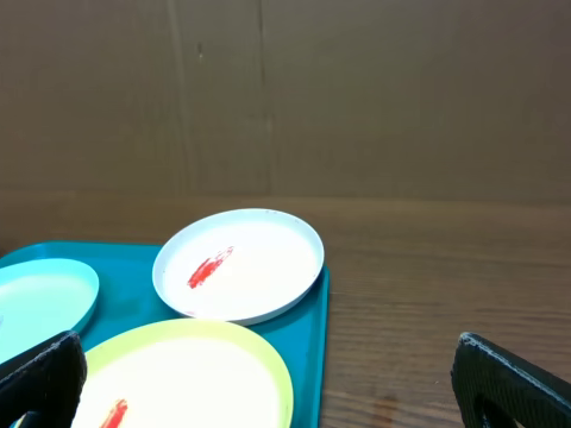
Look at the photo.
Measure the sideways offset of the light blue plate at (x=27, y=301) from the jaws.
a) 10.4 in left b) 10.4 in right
a)
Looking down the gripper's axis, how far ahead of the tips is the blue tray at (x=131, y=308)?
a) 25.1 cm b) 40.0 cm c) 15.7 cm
a)
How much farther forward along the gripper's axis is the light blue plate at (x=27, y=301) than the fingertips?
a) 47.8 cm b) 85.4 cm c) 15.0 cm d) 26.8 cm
d)
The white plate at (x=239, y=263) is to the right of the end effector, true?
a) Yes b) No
b)
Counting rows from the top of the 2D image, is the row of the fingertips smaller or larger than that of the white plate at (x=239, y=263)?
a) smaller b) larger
b)
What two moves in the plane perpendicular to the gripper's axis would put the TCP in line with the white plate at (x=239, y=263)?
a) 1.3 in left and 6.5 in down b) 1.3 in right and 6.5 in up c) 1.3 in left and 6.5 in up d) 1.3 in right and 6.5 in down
a)
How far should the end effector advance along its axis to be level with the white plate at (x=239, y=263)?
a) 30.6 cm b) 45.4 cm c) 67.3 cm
a)
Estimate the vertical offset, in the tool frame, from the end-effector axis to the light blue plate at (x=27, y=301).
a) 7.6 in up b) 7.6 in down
b)
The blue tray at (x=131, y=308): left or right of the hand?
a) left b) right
a)
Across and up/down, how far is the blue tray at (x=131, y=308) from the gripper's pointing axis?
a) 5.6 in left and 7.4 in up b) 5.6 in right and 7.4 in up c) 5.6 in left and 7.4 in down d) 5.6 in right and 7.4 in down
c)
